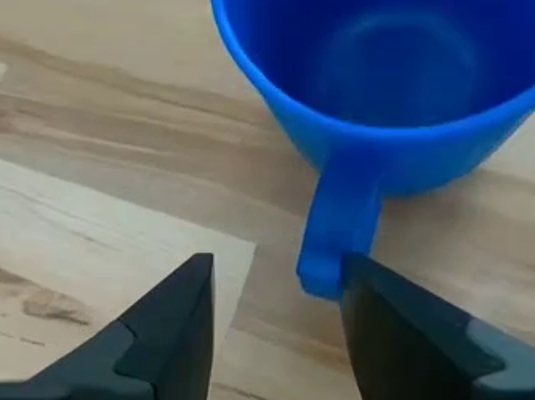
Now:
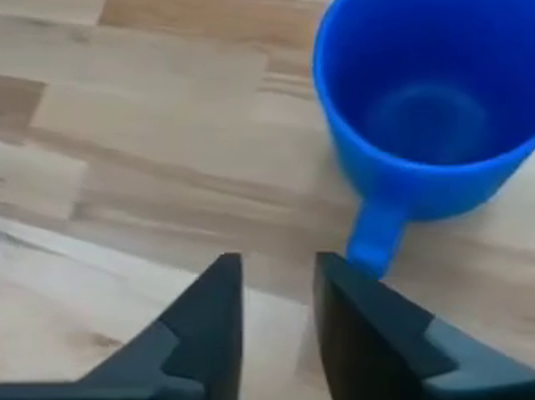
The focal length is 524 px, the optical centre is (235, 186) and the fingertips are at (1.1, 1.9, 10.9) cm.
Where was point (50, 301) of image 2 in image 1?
out of view
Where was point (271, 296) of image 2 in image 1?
[214, 231]
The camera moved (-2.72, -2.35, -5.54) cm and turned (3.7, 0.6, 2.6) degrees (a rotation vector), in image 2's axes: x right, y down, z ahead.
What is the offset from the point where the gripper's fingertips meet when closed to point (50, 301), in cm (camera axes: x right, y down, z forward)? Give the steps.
In image 1: out of view, so can't triangulate
Depth ≈ 28.5 cm
Right of the camera = (x − centre x) × depth ÷ focal length = (50 − 235) × 28.5 ÷ 524 = -10.1 cm
Down from the camera = (y − centre y) × depth ÷ focal length = (301 − 186) × 28.5 ÷ 524 = 6.3 cm
Offset = (right, down, depth) − fingertips = (-10.1, 6.3, 28.5) − (1.1, 1.9, 10.9) = (-11.2, 4.4, 17.6) cm
Between the fingers? no
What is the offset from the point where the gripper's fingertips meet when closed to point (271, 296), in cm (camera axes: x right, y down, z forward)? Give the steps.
In image 1: (214, 231)
Lens distortion: small
With the camera's turn undone = (214, 231) rotated by (-3.7, -0.6, -2.6) degrees = (211, 266)
Shift in x = 211 − 271 = -60 px
Pixels from centre = 211 − 235 = -24 px
Depth = (focal length × move right − pixels from centre × move ahead) ÷ shift = (524 × (-2.72) − (-24) × (-5.54)) ÷ (-60) = (-1425.28 − 132.96) ÷ (-60) = -1558.24 ÷ (-60) = 26.0 cm
Right of the camera = (x − centre x) × depth ÷ focal length = (271 − 235) × 26.0 ÷ 524 = 1.8 cm
Down from the camera = (y − centre y) × depth ÷ focal length = (296 − 186) × 26.0 ÷ 524 = 5.5 cm
Offset = (right, down, depth) − fingertips = (1.8, 5.5, 26.0) − (1.1, 1.9, 10.9) = (0.7, 3.6, 15.1) cm
Between the fingers? no
